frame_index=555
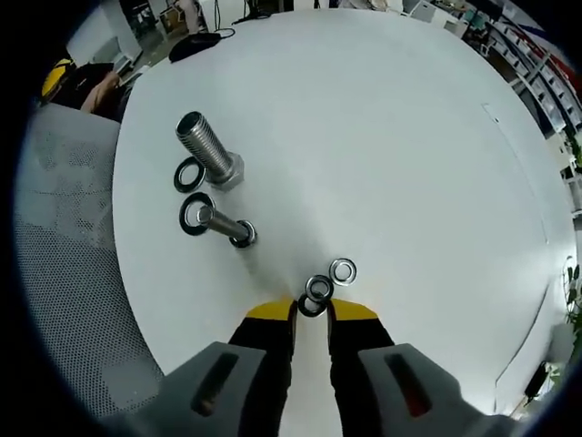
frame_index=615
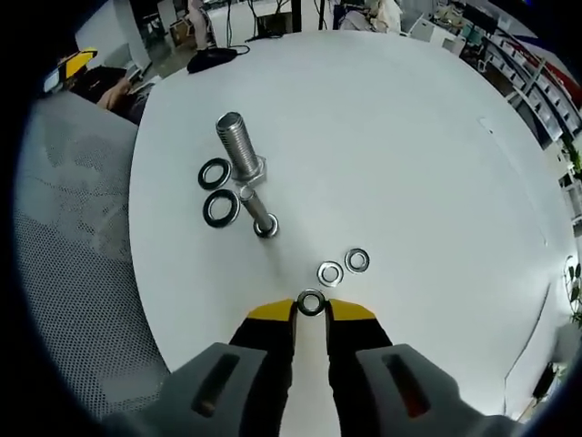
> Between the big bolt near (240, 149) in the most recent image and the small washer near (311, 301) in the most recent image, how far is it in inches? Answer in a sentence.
The vector from the small washer near (311, 301) in the most recent image to the big bolt near (240, 149) in the most recent image has a length of 4.6 inches.
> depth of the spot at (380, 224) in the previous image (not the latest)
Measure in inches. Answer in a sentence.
The spot at (380, 224) in the previous image (not the latest) is at a depth of 5.3 inches.
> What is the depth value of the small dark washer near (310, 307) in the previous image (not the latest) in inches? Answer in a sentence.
In camera coordinates, the small dark washer near (310, 307) in the previous image (not the latest) has a depth of 4.7 inches.
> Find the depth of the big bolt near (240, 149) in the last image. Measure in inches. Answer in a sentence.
Looking through the camera, the big bolt near (240, 149) in the last image is about 4.8 inches away.
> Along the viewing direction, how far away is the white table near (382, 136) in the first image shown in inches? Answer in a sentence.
The estimated depth of the white table near (382, 136) in the first image shown from the camera is 6.1 inches.
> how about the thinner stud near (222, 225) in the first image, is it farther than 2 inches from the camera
yes
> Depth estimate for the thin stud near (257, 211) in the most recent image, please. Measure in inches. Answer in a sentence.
The thin stud near (257, 211) in the most recent image has a depth from the camera of 4.2 inches.
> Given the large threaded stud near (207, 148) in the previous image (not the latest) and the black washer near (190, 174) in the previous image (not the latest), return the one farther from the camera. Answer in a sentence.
Between the large threaded stud near (207, 148) in the previous image (not the latest) and the black washer near (190, 174) in the previous image (not the latest), the more distant from the lens is the black washer.
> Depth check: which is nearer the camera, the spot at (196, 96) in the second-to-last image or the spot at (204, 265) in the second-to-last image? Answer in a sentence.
In the comparison between the spot at (196, 96) in the second-to-last image and the spot at (204, 265) in the second-to-last image, the closer to the camera is the spot at (204, 265) in the second-to-last image.
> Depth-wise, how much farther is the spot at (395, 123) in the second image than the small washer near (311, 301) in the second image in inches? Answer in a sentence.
The distance from the camera to the spot at (395, 123) in the second image exceeds that to the small washer near (311, 301) in the second image by 2.7 inches.
